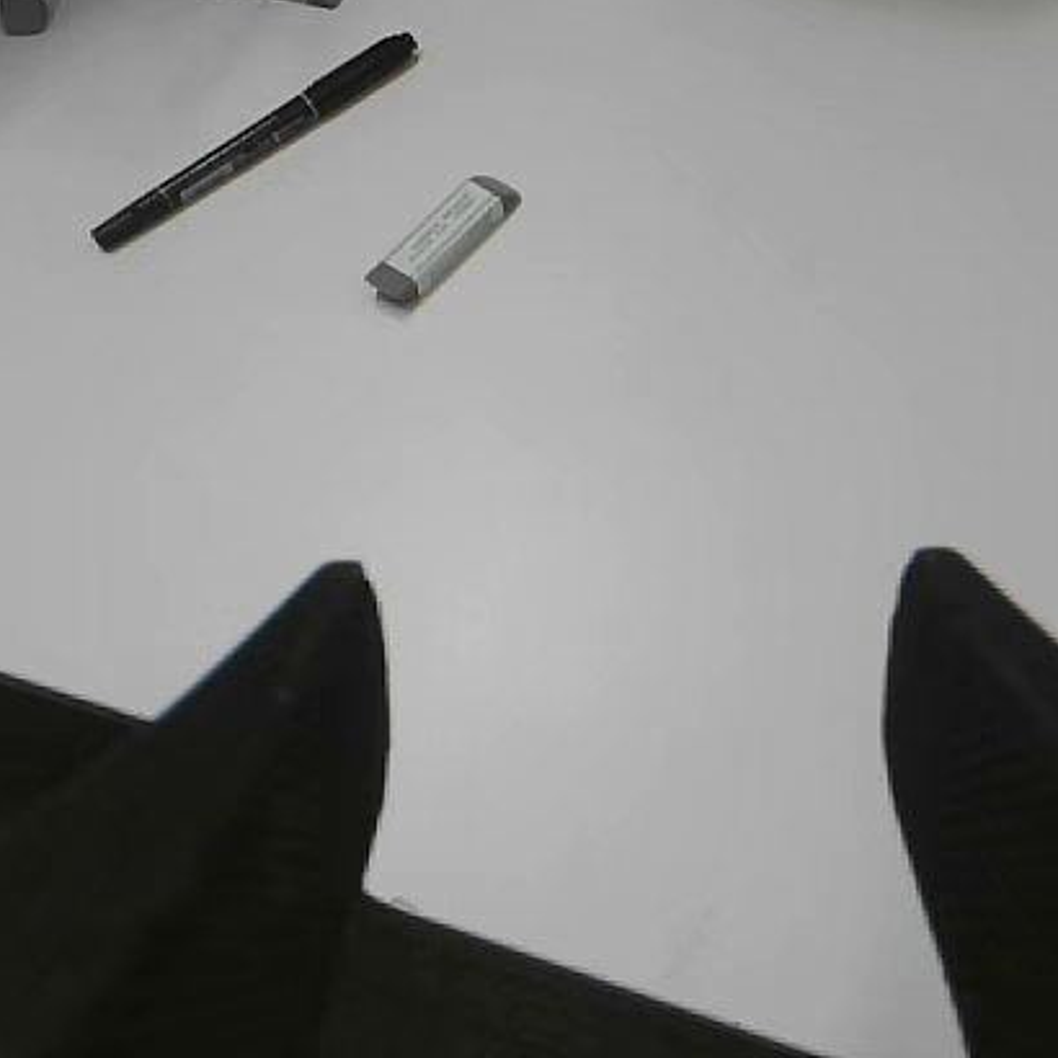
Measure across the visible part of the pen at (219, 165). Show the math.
Real size ≈ 13.8 cm
Opposite edges: (97, 244), (414, 40)
Apparent size = sqrt((414 - 97)^2 + (244 - 40)^2) = 377 px
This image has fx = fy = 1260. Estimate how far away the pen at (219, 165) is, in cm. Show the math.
Distance from the camera = focal length * real size / apparent size = 1260 * 13.8 / 377 = 46.1 cm
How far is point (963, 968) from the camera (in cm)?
10.2
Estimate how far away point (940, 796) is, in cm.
10.5
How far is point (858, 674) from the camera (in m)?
0.357
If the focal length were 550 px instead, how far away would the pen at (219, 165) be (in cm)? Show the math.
Distance from the camera = focal length * real size / apparent size = 550 * 13.8 / 377 = 20.1 cm
